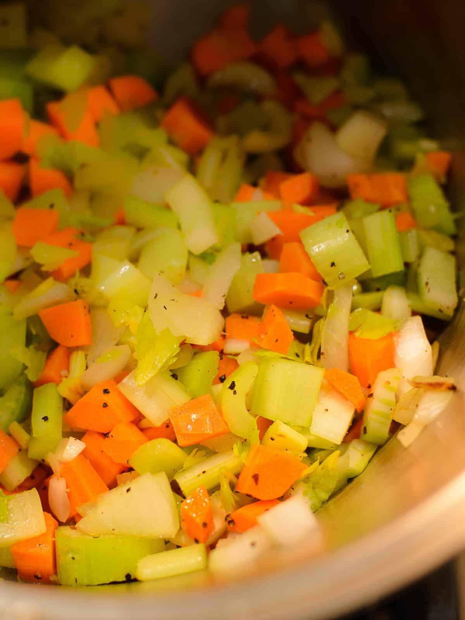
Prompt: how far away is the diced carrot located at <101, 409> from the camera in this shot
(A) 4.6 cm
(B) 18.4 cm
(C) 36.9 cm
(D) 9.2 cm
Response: B

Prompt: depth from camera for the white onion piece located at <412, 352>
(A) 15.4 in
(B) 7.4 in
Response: B

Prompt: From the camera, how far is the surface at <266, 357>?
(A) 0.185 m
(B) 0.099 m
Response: A

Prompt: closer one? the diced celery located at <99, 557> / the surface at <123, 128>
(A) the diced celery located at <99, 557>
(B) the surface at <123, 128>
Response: A

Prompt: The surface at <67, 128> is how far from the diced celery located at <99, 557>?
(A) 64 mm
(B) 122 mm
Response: B

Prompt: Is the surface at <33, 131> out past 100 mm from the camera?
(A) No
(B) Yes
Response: B

